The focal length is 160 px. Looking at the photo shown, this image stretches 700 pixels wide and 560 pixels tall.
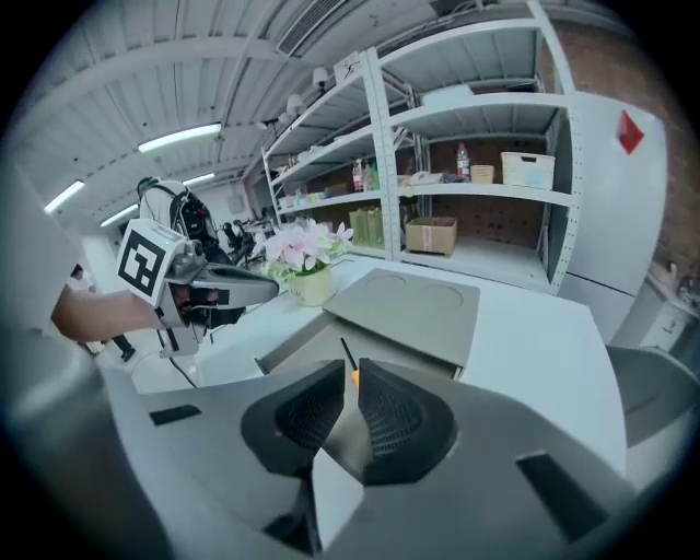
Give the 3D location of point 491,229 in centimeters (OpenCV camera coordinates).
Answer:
(113.3, -41.4, 107.0)

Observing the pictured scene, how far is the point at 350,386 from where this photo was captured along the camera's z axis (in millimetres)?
198

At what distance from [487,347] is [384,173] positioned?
103.7cm

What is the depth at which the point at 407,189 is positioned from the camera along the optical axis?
2.806ft

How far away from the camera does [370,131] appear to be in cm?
81.6

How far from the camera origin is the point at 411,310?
9.92 inches

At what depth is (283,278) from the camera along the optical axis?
1.020 feet

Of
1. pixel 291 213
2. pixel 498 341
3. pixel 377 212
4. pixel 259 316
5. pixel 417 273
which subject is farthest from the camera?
pixel 291 213

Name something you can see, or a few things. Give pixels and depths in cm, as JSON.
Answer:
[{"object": "container", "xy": [411, 306], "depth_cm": 25.9}]

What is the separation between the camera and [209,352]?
0.281 meters

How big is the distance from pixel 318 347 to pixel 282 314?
15.9cm

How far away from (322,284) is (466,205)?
4.660ft

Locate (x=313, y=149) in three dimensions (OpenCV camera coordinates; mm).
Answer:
(-324, -1132, 1194)

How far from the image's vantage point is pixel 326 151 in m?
1.112

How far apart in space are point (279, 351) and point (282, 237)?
20.9cm

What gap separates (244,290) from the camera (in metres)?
0.178

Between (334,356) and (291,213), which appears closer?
(334,356)

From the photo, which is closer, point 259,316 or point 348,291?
point 348,291
